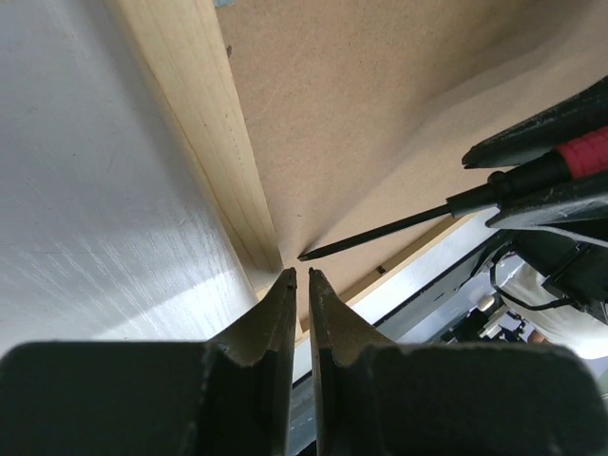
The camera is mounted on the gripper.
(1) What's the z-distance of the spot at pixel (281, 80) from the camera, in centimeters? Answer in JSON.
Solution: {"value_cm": 10.0}
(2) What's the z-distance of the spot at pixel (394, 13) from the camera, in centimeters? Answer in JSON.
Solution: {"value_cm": 10.2}
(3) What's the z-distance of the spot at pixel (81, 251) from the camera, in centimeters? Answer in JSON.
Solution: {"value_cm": 10.5}
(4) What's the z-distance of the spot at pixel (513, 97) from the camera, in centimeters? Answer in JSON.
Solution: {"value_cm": 19.0}
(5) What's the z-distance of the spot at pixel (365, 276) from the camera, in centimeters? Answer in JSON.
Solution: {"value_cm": 26.2}
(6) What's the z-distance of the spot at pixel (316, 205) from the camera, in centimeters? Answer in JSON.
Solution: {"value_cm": 15.7}
